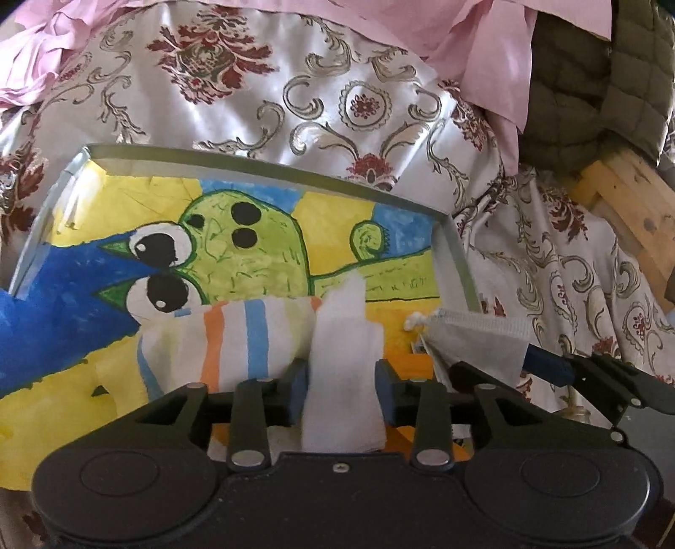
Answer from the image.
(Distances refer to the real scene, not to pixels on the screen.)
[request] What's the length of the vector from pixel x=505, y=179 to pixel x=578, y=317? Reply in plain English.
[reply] As the crow flies, pixel x=505, y=179 to pixel x=578, y=317 is 26.1 cm.
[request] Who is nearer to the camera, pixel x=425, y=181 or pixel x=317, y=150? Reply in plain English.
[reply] Between pixel x=425, y=181 and pixel x=317, y=150, the one closer to the camera is pixel x=317, y=150.
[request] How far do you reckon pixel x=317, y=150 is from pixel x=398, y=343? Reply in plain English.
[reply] Straight-line distance, pixel x=317, y=150 to pixel x=398, y=343: 19.5 cm.
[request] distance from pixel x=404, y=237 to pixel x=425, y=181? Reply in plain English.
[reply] Measured point to point, pixel x=404, y=237 and pixel x=425, y=181 are 8.8 cm apart.
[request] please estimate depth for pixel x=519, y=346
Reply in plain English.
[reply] The scene depth at pixel x=519, y=346 is 18.1 cm.
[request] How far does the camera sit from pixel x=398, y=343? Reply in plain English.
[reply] The camera's distance to pixel x=398, y=343 comes out to 24.4 cm.
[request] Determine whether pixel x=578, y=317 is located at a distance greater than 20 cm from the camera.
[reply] Yes.
